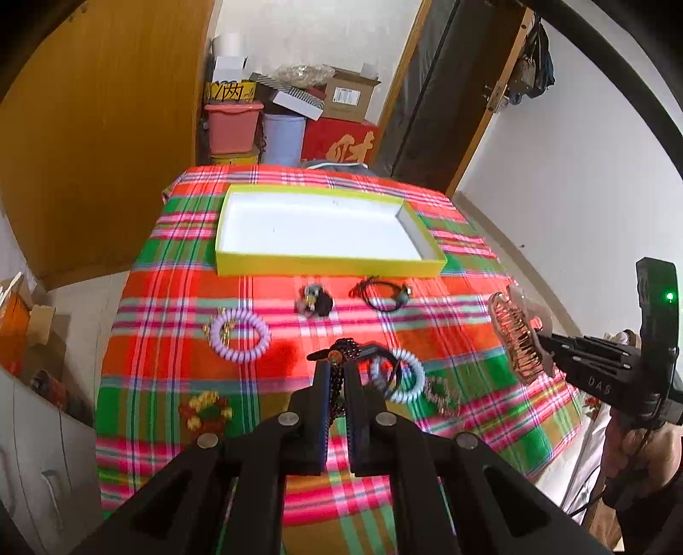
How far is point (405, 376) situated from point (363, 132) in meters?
1.279

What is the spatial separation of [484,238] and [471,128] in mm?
881

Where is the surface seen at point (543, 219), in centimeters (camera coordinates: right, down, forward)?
(141.8, -54.6, 134.8)

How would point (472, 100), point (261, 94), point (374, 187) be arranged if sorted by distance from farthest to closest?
point (472, 100)
point (261, 94)
point (374, 187)

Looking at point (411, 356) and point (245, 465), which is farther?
point (411, 356)

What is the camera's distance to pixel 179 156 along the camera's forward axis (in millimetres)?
581

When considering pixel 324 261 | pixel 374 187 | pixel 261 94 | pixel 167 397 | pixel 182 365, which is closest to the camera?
pixel 167 397

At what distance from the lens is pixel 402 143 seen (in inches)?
67.54

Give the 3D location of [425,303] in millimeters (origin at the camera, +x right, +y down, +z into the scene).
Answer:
(106, 7, 310)

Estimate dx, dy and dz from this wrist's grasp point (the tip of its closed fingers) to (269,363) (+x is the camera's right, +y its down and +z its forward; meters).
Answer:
(-0.058, 0.021, 0.083)

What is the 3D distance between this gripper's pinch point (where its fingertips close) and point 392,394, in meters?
0.106

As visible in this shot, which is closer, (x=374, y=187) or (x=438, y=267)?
(x=438, y=267)

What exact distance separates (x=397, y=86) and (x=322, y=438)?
1.624m

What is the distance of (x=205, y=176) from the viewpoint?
390 millimetres

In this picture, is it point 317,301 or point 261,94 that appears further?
point 261,94

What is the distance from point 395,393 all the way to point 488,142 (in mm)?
2186

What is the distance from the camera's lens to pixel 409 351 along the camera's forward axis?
257 millimetres

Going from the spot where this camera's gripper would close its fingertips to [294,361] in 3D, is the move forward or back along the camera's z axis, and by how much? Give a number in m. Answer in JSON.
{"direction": "forward", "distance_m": 0.091}

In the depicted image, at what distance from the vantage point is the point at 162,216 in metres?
0.301

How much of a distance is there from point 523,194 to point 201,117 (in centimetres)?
198.3

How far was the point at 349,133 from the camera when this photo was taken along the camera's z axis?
1.109 m

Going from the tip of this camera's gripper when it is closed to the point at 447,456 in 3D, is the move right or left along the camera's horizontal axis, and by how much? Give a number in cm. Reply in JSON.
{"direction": "right", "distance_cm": 3.1}

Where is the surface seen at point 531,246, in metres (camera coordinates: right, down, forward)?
(1.385, -0.370, 1.489)

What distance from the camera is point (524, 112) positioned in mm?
1165

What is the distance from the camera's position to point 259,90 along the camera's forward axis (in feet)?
2.462

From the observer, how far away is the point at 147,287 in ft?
0.734

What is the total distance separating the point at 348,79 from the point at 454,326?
1163 mm
